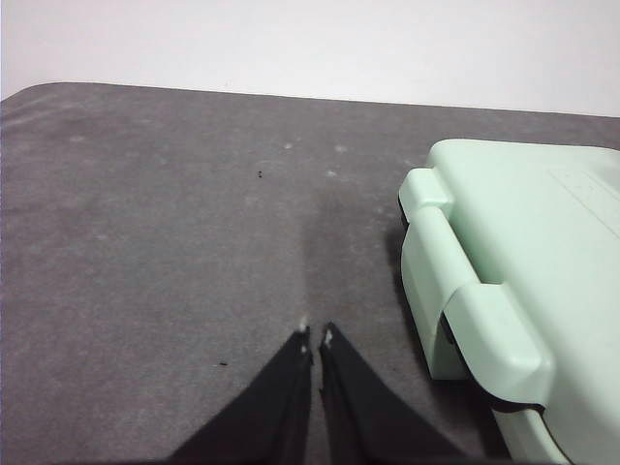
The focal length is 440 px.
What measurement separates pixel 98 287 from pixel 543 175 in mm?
305

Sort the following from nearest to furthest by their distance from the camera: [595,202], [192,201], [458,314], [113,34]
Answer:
1. [458,314]
2. [595,202]
3. [192,201]
4. [113,34]

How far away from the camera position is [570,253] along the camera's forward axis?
0.216 meters

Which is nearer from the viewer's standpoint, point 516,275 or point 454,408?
point 516,275

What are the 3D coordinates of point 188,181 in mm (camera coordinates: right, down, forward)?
(-125, -50, 427)

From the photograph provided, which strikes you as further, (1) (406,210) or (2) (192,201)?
(2) (192,201)

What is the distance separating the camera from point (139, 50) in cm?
63.0

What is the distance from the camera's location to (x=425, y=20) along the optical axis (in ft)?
2.068

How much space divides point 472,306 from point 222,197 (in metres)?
0.271

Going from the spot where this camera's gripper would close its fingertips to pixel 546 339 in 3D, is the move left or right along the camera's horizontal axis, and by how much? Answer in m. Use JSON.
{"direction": "right", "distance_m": 0.090}

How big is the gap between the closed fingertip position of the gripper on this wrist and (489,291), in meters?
0.112

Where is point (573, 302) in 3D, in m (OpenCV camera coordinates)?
(0.107, 0.029, 0.186)

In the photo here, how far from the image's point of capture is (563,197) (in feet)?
0.874

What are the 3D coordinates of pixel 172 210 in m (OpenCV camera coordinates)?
(-0.125, -0.019, 0.381)

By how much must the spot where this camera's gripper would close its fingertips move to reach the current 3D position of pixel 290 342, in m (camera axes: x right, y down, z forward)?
(-0.007, -0.003, -0.018)

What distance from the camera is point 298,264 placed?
1.093 ft

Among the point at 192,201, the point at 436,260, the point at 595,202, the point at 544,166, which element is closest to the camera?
the point at 436,260

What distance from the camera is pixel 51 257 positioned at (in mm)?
317

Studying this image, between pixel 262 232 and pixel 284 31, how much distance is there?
0.388 m

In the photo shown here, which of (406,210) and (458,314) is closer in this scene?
(458,314)

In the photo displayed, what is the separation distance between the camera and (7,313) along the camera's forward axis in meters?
0.269

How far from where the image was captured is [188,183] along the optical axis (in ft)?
1.390

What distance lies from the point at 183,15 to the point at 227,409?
0.644 metres

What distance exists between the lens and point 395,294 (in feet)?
1.027

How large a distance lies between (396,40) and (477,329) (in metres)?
0.561

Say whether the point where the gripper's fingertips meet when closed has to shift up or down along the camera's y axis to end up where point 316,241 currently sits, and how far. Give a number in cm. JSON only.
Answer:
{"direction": "up", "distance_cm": 2.2}

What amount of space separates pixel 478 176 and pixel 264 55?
46.1 centimetres
